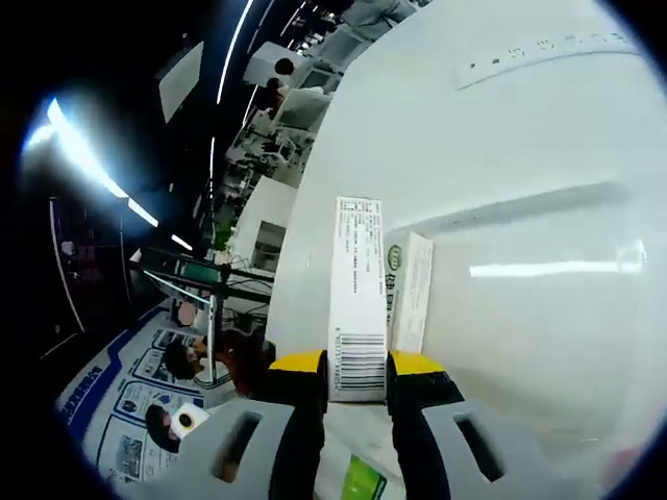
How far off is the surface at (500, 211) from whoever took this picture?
13.3 cm

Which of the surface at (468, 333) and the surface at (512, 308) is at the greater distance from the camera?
the surface at (468, 333)

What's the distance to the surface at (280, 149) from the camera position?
307.0 cm

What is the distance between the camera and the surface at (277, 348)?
41.8 cm

